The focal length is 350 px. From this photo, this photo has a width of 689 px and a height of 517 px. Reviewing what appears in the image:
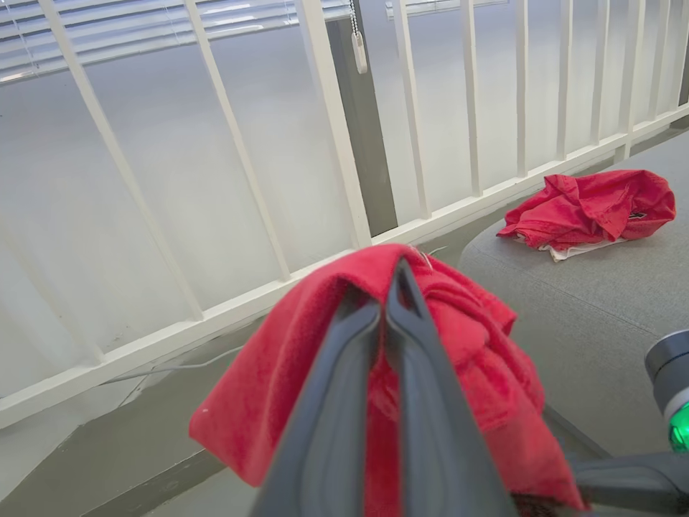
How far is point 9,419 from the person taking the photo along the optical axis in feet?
2.093

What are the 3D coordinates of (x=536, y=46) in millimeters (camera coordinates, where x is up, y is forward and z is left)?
(658, 1007, -593)

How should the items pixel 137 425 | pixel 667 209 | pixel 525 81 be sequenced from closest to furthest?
pixel 667 209 → pixel 137 425 → pixel 525 81

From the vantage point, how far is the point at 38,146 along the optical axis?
2.360 feet

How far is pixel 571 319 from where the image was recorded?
1.546ft

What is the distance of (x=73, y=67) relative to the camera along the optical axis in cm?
51.6

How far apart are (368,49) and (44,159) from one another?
0.779 metres

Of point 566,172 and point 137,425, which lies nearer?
point 137,425

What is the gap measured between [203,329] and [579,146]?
139.2cm

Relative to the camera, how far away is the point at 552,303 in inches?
19.63

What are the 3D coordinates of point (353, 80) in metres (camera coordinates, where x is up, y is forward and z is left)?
(0.468, 0.900, -0.023)

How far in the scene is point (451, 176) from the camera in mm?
1153

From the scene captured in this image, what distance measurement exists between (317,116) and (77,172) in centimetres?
57.0

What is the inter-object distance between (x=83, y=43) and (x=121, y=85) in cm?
20.1

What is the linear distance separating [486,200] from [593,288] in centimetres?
56.5

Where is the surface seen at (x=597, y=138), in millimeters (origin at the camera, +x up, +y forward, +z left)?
(424, 1144, -890)

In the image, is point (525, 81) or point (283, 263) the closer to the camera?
point (283, 263)

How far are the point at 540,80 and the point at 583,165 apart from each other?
0.323 meters

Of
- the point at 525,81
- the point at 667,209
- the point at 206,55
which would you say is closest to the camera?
the point at 667,209

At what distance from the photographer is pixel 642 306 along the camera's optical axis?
1.352 feet

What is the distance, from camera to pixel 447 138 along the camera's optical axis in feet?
3.590

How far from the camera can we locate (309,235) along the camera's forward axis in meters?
1.066

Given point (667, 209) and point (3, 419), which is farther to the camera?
point (3, 419)
